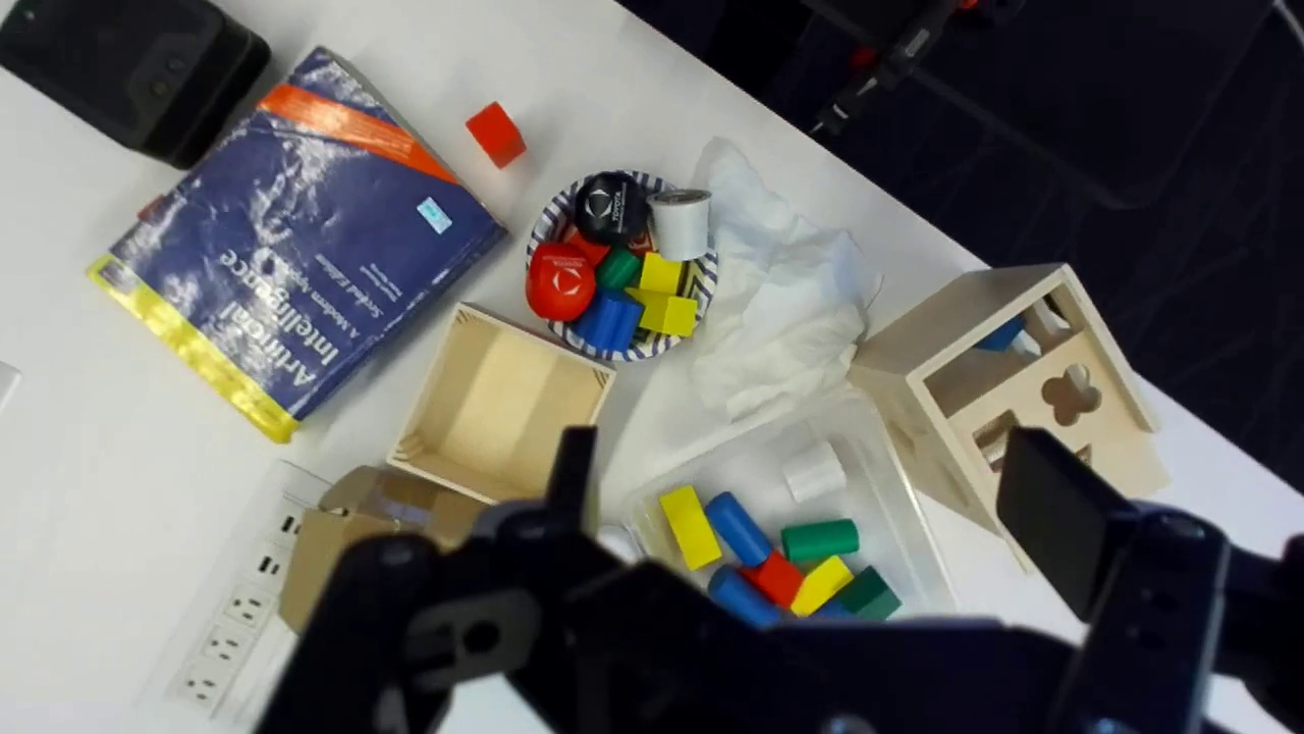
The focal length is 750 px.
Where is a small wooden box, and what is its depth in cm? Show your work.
Location: (513, 388)
Opposite edges: (465, 493), (538, 337)
Span in pixels = √((538 − 465)² + (493 − 337)²) = 172 px
Actual span ≈ 13.9 cm
Distance = focal length × actual span / span in pixels = 750 × 13.9 / 172 = 60.6 cm
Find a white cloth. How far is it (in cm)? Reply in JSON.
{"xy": [785, 322], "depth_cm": 60.0}
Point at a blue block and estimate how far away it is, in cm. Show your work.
Location: (730, 521)
Opposite edges: (713, 499), (763, 562)
Span in pixels = √((763 − 713)² + (562 − 499)²) = 80 px
Actual span ≈ 6.6 cm
Distance = focal length × actual span / span in pixels = 750 × 6.6 / 80 = 61.9 cm
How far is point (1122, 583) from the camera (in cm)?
9.6
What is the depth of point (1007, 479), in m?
0.159
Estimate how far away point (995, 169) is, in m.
1.420
